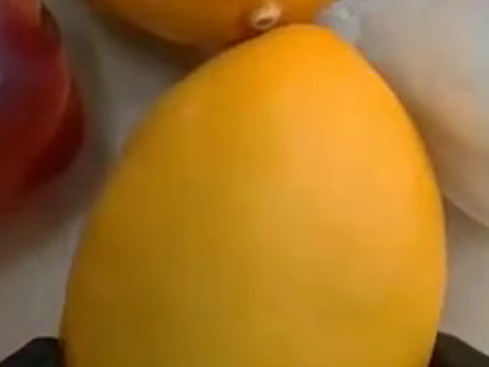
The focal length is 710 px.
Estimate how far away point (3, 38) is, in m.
0.10
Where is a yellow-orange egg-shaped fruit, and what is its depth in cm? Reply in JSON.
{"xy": [259, 281], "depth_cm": 8.8}
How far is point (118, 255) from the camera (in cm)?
9.6
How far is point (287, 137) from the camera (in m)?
0.09
